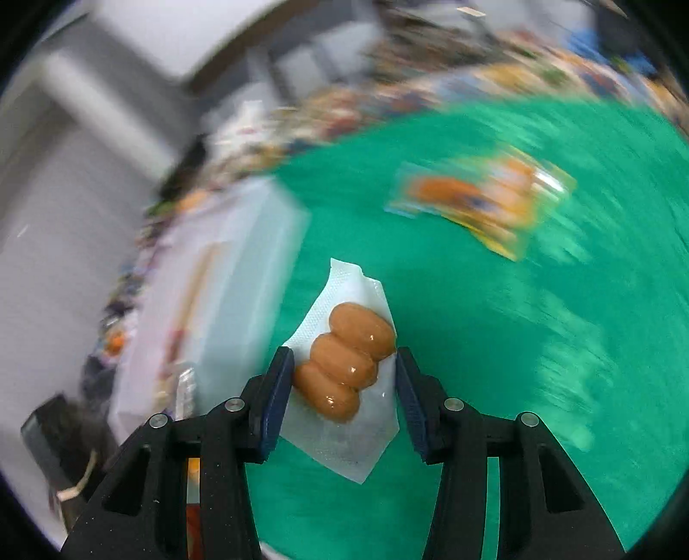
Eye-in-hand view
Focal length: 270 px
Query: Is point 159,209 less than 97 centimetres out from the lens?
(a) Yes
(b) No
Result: (b)
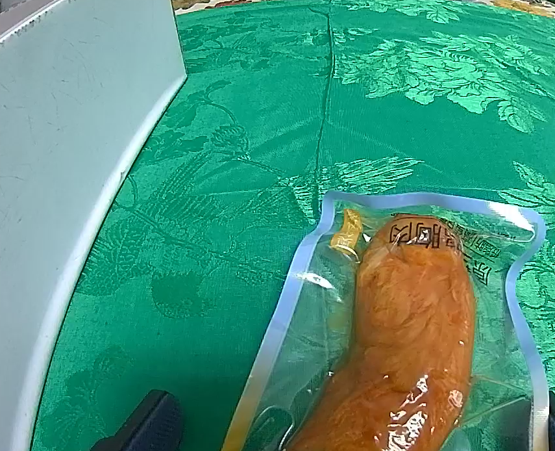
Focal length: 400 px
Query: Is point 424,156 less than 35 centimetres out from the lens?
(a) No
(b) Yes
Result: (b)
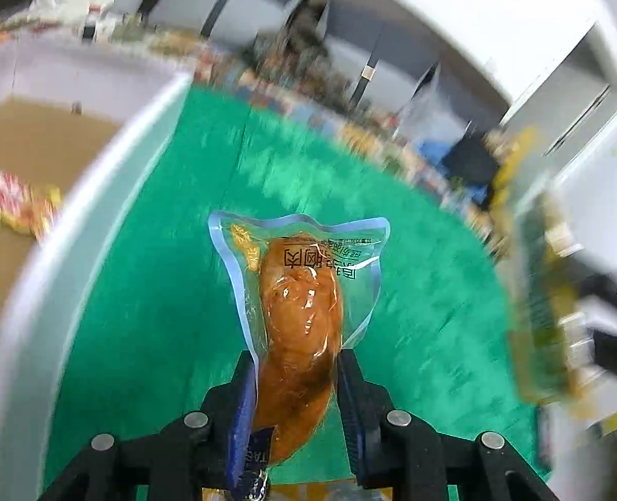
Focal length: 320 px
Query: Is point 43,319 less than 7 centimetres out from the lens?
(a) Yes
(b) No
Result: (b)
